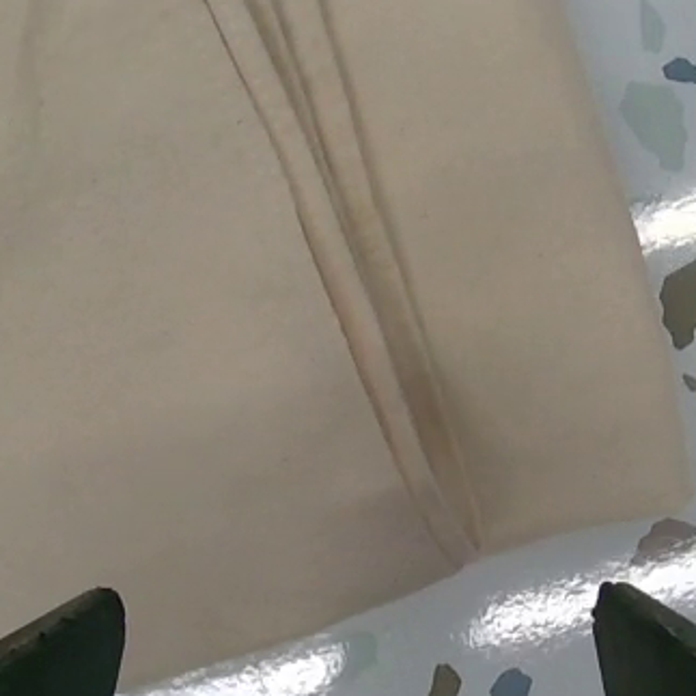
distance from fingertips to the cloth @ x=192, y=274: 0.106 m.
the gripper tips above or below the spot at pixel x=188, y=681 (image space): Above.
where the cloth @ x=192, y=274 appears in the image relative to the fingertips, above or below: Above.
